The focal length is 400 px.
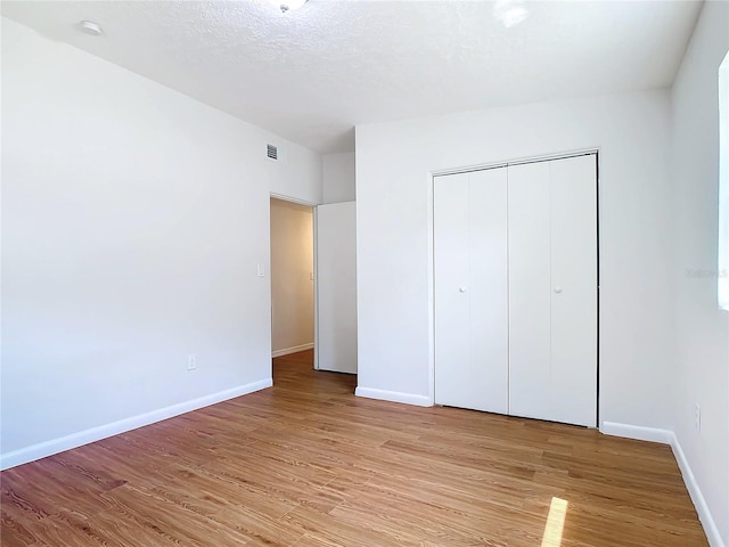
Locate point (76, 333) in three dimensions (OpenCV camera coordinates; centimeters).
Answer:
(-184, 38, 258)

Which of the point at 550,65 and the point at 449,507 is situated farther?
the point at 550,65

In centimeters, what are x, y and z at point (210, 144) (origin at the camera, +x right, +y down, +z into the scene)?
(-133, -112, 349)

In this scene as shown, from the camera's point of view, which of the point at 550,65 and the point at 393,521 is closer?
the point at 393,521

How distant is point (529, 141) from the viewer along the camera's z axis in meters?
3.15

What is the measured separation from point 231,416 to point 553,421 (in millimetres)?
2501

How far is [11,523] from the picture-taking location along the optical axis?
181cm

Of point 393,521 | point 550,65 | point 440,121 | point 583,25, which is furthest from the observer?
point 440,121

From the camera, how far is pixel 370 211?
12.3 feet

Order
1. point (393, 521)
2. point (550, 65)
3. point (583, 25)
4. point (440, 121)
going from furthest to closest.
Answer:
point (440, 121)
point (550, 65)
point (583, 25)
point (393, 521)

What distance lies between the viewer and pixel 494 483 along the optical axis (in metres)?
2.15

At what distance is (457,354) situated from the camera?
3.46 meters

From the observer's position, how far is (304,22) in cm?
222

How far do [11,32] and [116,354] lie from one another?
79.8 inches

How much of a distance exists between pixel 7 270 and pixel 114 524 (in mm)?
1524

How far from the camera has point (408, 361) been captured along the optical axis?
11.8 ft

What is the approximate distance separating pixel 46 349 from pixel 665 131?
13.9 feet

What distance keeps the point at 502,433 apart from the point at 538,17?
260 centimetres

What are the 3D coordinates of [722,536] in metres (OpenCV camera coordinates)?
(1.36, 1.00, 1.53)

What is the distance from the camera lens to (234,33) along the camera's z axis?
2342 mm

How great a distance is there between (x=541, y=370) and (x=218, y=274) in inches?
110

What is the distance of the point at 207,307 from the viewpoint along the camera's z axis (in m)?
3.47

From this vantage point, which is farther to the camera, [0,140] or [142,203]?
[142,203]
